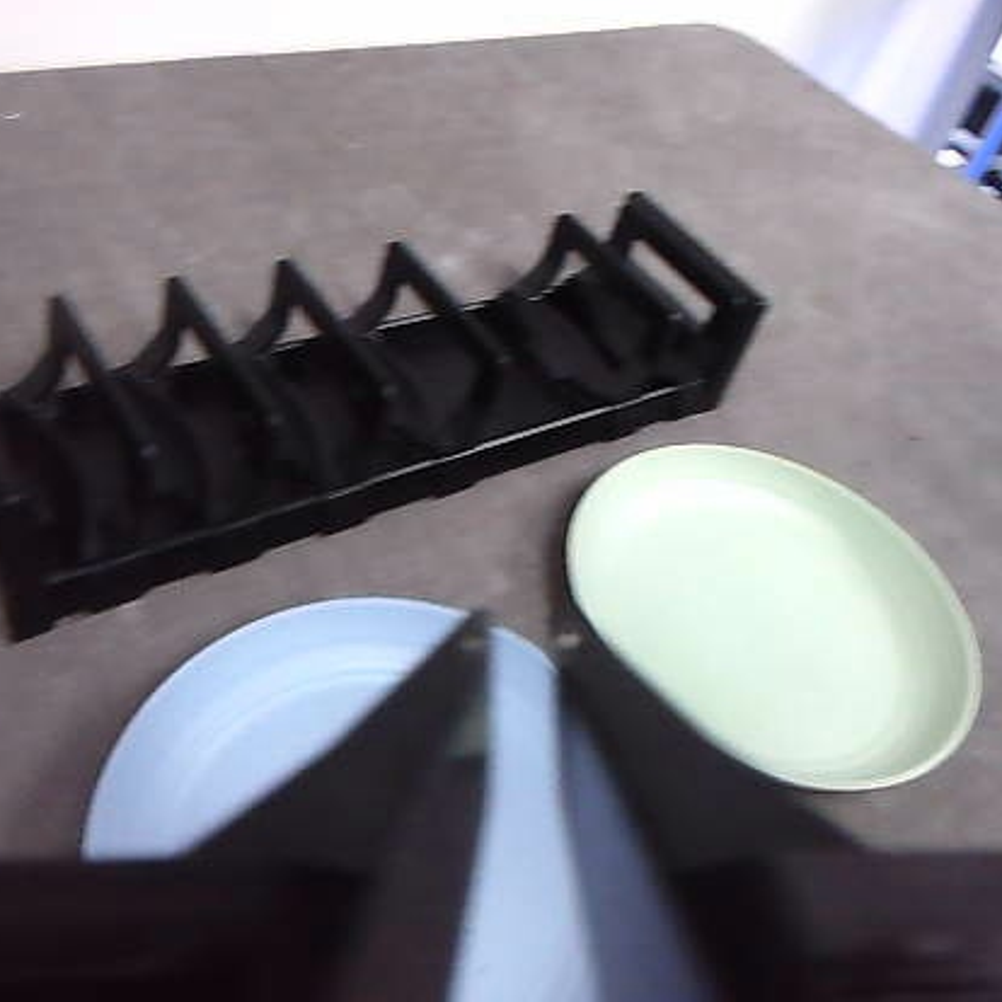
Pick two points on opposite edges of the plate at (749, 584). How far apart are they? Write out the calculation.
Physical span ≈ 20.0 cm
Edges: (622, 463), (941, 759)
Span in pixels = √((941 − 622)² + (759 − 463)²) = 435 px
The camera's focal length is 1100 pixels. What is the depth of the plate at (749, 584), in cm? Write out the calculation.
Distance from the camera = focal length × physical span ÷ span in pixels = 1100 × 20.0 ÷ 435 = 50.6 cm
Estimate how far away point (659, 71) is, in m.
1.002
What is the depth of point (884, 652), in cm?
53.4
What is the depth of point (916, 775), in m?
0.469
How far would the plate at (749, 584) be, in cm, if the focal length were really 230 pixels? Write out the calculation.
Distance from the camera = focal length × physical span ÷ span in pixels = 230 × 20.0 ÷ 435 = 10.6 cm
